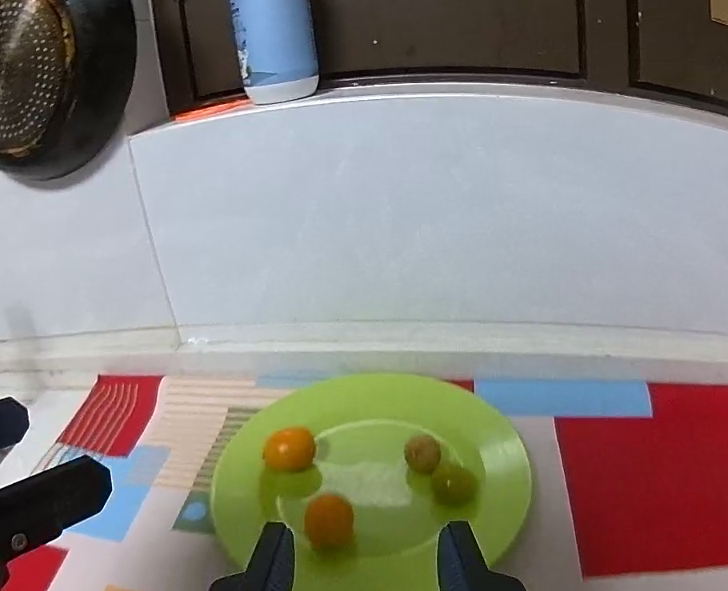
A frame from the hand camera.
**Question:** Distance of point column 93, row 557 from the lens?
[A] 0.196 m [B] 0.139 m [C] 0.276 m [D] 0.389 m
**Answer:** C

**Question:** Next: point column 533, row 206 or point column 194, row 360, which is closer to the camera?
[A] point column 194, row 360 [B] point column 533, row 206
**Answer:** B

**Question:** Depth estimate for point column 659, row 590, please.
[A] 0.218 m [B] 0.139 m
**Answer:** A

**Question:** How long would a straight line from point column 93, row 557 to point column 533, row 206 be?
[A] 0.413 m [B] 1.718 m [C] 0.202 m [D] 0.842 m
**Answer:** A

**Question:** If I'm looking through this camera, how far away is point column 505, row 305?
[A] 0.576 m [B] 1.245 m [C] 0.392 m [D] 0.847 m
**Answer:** C

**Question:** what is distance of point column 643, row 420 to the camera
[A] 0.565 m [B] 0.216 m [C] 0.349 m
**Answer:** C

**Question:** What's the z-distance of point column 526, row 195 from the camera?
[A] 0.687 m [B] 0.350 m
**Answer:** B

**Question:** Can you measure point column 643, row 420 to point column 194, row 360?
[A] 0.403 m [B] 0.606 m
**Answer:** A

